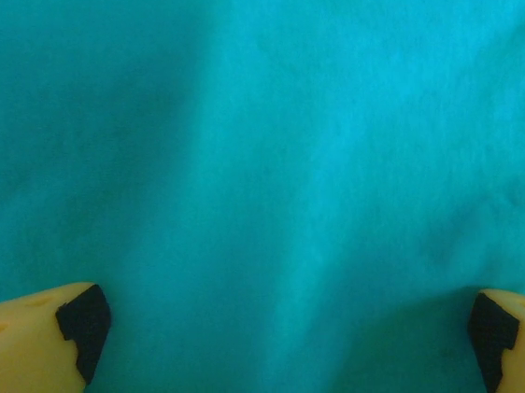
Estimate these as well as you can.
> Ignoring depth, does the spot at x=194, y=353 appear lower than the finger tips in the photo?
Yes.
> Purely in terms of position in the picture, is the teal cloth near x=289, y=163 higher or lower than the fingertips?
The teal cloth near x=289, y=163 is higher in the picture.
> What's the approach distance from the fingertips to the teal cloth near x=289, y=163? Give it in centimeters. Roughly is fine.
The teal cloth near x=289, y=163: 2 cm.
